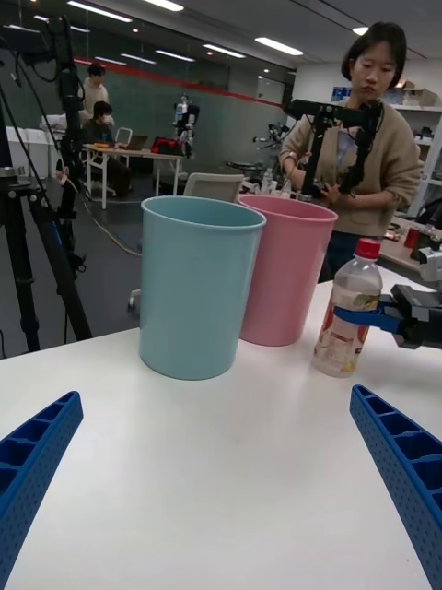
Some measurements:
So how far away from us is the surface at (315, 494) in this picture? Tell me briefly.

The surface at (315, 494) sits about 0.34 m away.

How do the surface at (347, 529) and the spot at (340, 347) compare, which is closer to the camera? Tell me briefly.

That would be the surface at (347, 529).

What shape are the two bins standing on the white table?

They are round, roughly cylindrical bins that taper slightly toward the bottom.

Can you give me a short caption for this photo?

Robot workspace with containers on a white table

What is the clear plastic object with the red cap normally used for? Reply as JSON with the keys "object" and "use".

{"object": "plastic bottle", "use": "holding a drink"}

